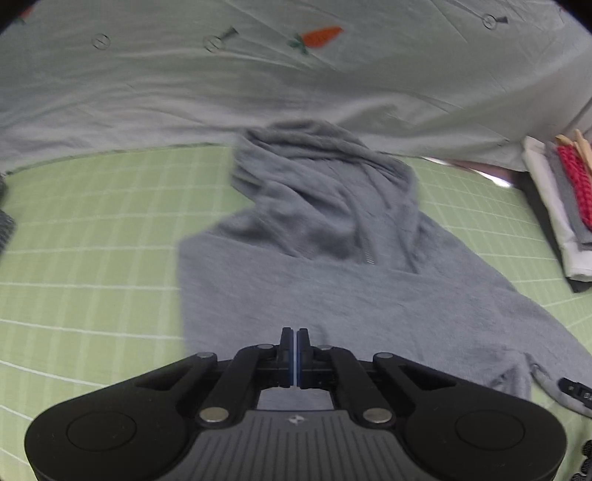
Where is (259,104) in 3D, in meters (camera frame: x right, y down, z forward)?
(-0.054, -0.246, 0.360)

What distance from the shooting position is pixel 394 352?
209mm

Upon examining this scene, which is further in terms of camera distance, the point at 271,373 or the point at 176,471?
the point at 271,373

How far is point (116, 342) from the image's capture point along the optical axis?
0.630 ft

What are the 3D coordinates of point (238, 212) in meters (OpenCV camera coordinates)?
(-0.055, -0.053, 0.259)

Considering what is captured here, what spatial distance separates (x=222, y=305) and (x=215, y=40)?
34.7 centimetres

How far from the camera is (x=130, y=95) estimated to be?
31.4 centimetres

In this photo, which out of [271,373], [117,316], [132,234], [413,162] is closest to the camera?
[271,373]

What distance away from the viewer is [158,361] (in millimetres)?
192

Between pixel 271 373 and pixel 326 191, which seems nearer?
pixel 271 373

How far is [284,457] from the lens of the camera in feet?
0.153

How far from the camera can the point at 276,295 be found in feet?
0.729

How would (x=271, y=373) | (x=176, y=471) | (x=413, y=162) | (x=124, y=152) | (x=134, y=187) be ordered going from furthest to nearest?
(x=413, y=162) > (x=124, y=152) > (x=134, y=187) > (x=271, y=373) > (x=176, y=471)

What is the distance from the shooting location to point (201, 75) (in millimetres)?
312

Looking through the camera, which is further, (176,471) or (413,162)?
(413,162)

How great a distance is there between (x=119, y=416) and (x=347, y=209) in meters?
0.233

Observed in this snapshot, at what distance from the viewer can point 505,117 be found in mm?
362

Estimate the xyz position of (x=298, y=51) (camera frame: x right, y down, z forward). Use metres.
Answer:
(0.004, -0.298, 0.293)

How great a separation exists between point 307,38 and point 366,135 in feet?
0.632

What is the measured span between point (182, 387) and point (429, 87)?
490 mm

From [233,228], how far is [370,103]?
309 mm

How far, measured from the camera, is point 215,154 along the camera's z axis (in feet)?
1.165

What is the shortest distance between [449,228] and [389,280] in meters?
0.175
